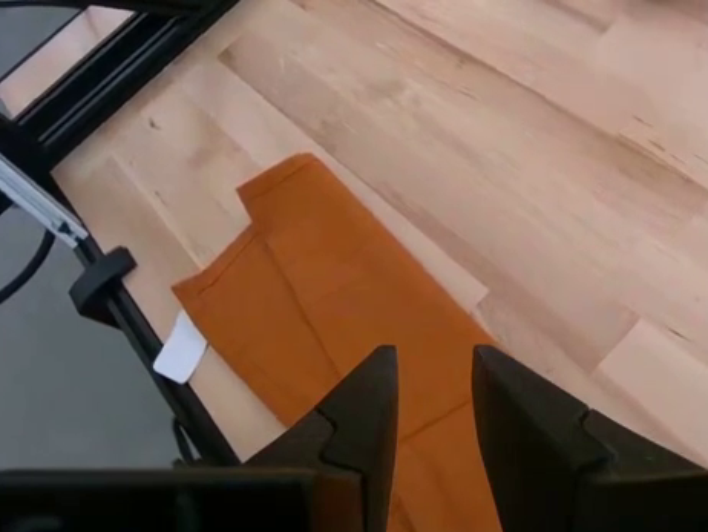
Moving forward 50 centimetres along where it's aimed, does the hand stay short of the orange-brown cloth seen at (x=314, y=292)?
no
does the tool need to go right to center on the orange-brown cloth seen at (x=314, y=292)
no
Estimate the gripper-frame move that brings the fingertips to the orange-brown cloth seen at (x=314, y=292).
left: 6.9 centimetres; down: 7.7 centimetres; forward: 23.3 centimetres
